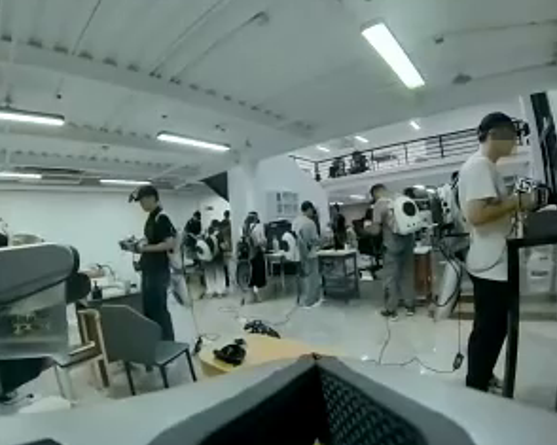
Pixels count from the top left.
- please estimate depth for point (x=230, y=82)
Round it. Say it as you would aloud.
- three hundred nine centimetres
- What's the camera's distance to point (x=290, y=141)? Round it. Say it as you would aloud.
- four hundred eighty-nine centimetres
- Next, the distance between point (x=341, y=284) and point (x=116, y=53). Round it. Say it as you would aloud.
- four hundred twenty-one centimetres
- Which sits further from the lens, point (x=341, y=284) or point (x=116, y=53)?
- point (x=341, y=284)
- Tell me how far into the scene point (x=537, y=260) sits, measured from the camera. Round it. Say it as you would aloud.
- one hundred two centimetres
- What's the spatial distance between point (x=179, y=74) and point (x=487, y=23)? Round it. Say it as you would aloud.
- three hundred eight centimetres
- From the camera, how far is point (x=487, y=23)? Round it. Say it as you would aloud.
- one hundred eighty-two centimetres
